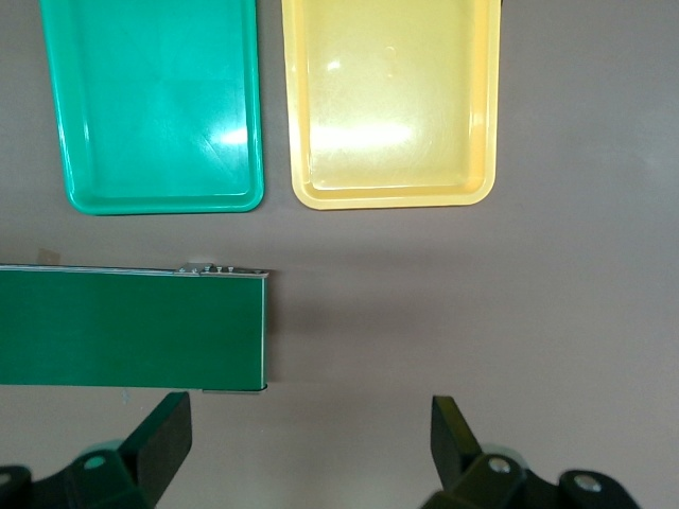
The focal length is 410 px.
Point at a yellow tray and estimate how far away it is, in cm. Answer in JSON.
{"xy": [392, 102], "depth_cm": 53.8}
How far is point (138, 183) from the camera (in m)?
0.545
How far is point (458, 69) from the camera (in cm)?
53.2
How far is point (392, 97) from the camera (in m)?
0.537
